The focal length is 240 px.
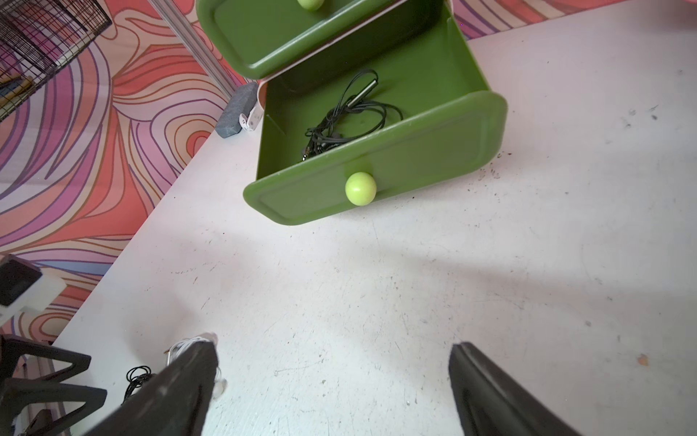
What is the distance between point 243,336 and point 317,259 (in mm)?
122

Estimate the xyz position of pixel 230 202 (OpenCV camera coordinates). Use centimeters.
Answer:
(-19.9, -2.6, 46.0)

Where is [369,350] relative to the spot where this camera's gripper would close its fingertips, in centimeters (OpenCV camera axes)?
(2.9, 6.2, 12.5)

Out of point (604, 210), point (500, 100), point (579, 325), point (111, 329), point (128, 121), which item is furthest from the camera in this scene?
point (128, 121)

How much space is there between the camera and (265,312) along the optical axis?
0.29 m

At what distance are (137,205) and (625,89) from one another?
0.88 meters

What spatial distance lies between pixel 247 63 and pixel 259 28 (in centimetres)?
3.4

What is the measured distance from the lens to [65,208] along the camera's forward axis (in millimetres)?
526

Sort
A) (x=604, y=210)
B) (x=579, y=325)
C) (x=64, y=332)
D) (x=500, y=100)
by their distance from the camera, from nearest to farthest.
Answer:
(x=500, y=100), (x=579, y=325), (x=604, y=210), (x=64, y=332)

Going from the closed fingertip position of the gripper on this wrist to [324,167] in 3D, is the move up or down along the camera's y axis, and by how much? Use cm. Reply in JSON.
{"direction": "up", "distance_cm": 8.6}

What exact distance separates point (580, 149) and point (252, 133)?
568 millimetres

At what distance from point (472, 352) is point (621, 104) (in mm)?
300

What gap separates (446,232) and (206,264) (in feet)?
1.18

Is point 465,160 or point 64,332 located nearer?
point 465,160

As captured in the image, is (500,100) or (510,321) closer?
(500,100)

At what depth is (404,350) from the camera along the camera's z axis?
0.21 metres

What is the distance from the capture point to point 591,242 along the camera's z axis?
0.19 metres

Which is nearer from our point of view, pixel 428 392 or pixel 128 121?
pixel 428 392

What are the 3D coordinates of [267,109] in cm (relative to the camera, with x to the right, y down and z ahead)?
(-8.0, -11.7, 28.3)

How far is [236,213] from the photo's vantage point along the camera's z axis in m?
0.43

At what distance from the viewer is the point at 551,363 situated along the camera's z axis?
6.47 inches

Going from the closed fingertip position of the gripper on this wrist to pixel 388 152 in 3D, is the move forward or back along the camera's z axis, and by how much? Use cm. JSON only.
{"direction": "forward", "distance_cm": 7.6}

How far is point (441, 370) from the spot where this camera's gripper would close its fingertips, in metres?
0.14

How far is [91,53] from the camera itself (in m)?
0.53

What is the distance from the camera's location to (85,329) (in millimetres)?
465

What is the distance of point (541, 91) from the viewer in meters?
0.28

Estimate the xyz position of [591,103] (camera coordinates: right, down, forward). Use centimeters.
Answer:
(25.4, -10.6, 24.2)
